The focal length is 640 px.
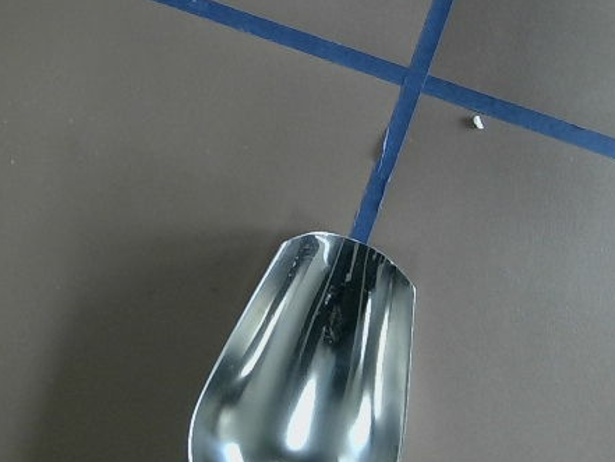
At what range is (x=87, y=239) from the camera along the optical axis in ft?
1.106

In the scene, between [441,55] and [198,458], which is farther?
[441,55]

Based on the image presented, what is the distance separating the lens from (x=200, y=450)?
0.299m

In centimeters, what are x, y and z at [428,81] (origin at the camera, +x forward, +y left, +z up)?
(33.9, -6.4, 7.9)

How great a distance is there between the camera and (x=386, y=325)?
327mm

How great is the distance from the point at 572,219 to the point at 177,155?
0.210 m

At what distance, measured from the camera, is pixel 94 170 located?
33.7 centimetres

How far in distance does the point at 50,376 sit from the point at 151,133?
5.44 inches

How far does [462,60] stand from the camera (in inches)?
13.35

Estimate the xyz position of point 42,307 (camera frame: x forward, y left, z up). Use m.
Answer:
(0.337, 0.139, -0.040)

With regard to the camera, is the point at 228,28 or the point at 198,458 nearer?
the point at 198,458

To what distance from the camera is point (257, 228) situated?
339 mm

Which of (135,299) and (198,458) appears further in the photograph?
(135,299)

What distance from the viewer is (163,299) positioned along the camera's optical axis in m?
0.338

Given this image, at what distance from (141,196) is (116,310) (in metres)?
0.062

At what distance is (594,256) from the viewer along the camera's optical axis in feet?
1.122

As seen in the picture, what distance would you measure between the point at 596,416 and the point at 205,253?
0.724 ft

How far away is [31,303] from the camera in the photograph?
0.337 m

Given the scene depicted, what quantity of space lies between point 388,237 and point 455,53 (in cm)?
10.3

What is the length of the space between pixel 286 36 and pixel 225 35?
3.2 centimetres

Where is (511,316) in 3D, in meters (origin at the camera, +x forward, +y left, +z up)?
(0.342, -0.106, -0.044)
